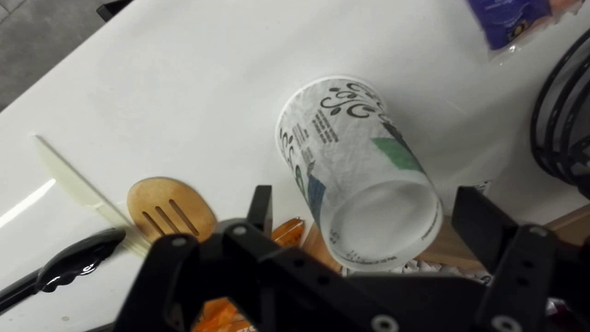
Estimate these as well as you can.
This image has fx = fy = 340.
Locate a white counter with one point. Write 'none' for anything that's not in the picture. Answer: x=184, y=115
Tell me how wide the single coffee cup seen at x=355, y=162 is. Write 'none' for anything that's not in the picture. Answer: roughly 6.4 centimeters
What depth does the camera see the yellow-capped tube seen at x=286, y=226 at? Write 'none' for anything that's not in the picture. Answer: none
